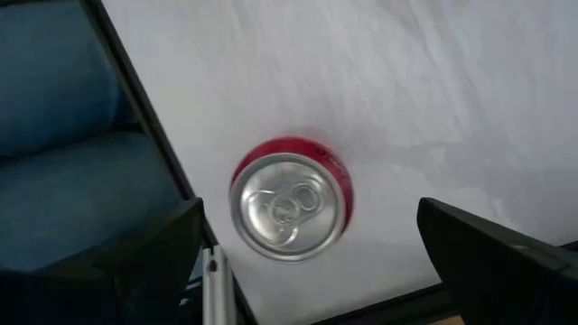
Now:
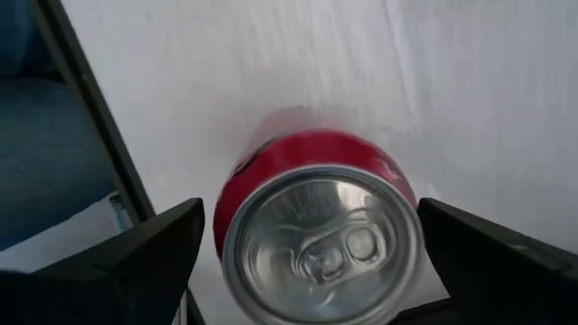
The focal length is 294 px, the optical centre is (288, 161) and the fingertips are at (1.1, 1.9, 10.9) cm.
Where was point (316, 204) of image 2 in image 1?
[283, 176]
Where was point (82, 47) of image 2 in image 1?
[151, 103]
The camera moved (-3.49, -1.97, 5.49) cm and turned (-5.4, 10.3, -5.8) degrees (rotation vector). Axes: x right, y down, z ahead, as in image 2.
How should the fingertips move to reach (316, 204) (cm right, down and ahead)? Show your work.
Same point in image 1: (283, 176)
Lens distortion: small
With the camera's turn undone = (283, 176) rotated by (5.4, -10.3, 5.8) degrees = (229, 145)
Parallax in x = 229 - 316 = -87 px
Pixels from centre = 229 - 288 = -59 px
Depth = (focal length * move right - pixels from centre * move ahead) / parallax = (294 * (-3.49) - (-59) * 5.49) / (-87) = (-1026.06 - (-323.91)) / (-87) = -702.15 / (-87) = 8.1 cm
Right of the camera = (x - centre x) * depth / focal length = (316 - 288) * 8.1 / 294 = 0.8 cm
Down from the camera = (y - centre y) * depth / focal length = (204 - 161) * 8.1 / 294 = 1.2 cm
Offset = (right, down, depth) - fingertips = (0.8, 1.2, 8.1) - (1.1, 1.9, 10.9) = (-0.3, -0.7, -2.8) cm
Is that point where the fingertips would close? maybe
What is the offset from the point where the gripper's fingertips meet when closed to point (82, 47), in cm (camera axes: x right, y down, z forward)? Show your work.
Same point in image 1: (151, 103)
Lens distortion: small
With the camera's turn undone = (151, 103) rotated by (5.4, -10.3, 5.8) degrees = (84, 47)
Parallax in x = 84 - 82 = 2 px, too small to triangulate
Estimated depth: about 18.1 cm
Right of the camera: about -12.9 cm
Down from the camera: about -7.1 cm
Offset = (right, down, depth) - fingertips = (-12.9, -7.1, 18.1) - (1.1, 1.9, 10.9) = (-14.0, -9.0, 7.2) cm
Is that point where the fingertips would close? no
